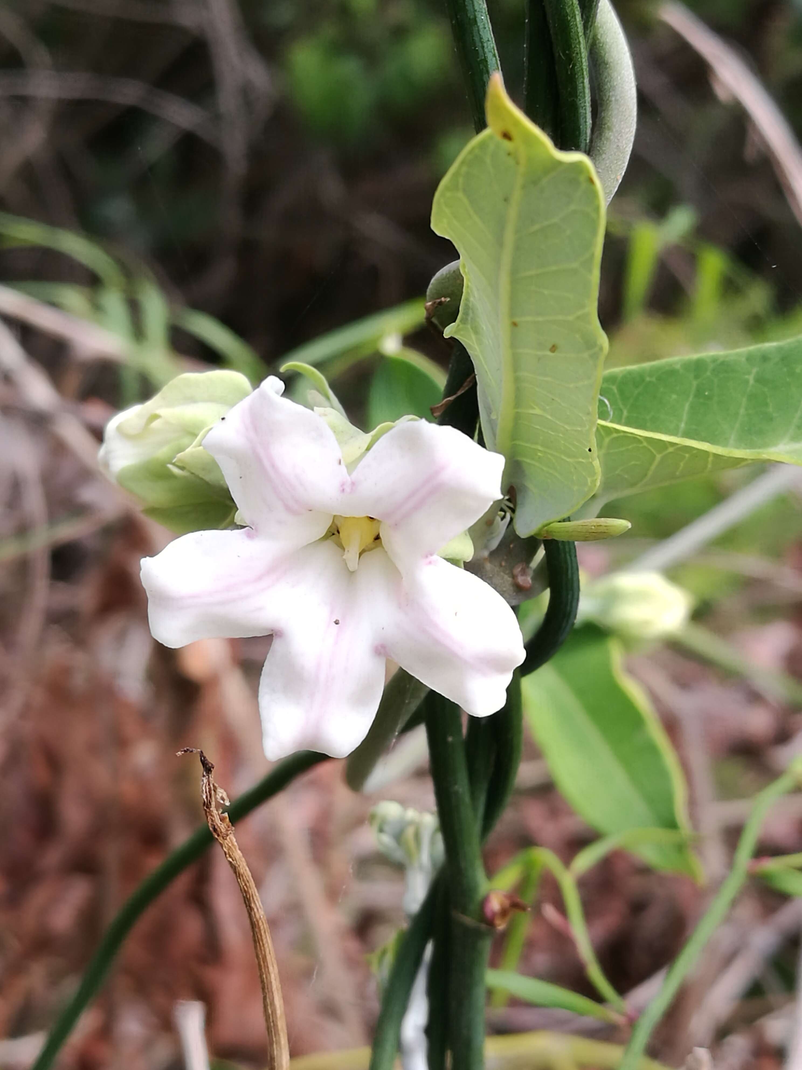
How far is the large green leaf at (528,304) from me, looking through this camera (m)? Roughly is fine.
0.16 metres
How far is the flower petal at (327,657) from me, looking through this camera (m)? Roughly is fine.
0.17 metres
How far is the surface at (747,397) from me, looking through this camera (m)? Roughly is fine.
0.19 metres
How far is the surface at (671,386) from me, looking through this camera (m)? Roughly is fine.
0.20 metres
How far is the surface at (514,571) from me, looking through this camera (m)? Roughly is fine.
0.19 metres
